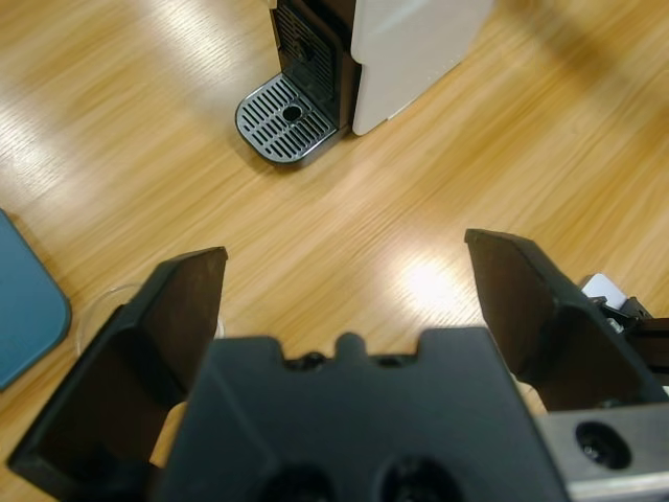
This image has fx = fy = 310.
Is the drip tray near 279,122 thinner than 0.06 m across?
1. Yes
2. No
2.
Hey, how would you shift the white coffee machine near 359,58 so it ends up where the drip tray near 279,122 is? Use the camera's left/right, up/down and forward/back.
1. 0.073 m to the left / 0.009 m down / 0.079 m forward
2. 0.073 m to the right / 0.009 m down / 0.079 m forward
1.
